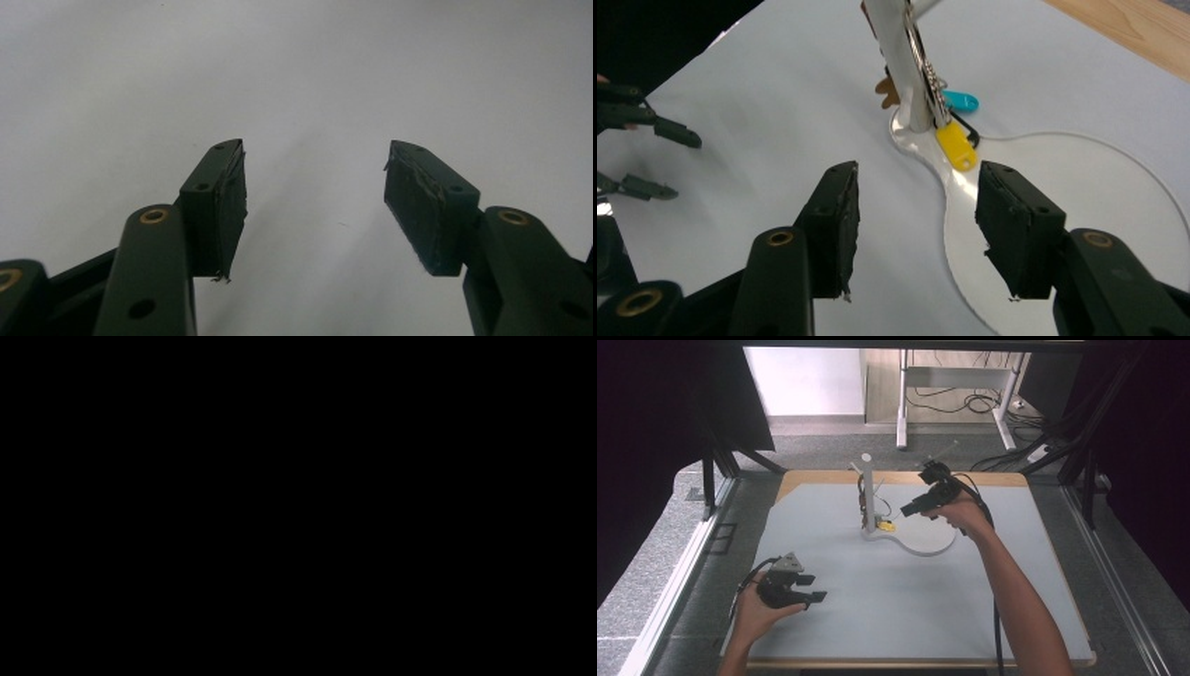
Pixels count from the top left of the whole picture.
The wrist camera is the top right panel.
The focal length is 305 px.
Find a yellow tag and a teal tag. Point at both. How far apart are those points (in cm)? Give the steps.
Yellow tag: at (957, 146), depth ~ 26.3 cm
Teal tag: at (961, 101), depth ~ 28.3 cm
Offset across the image ~ 4.4 cm
Depth offset = 28.3 - 26.3 = 2.0 cm
Total distance = sqrt(offset across the image**2 + depth offset**2) = sqrt(4.4**2 + 2.0**2) = 4.8 cm
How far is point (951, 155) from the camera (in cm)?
26.4
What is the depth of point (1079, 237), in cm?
6.7
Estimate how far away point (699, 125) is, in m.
0.36
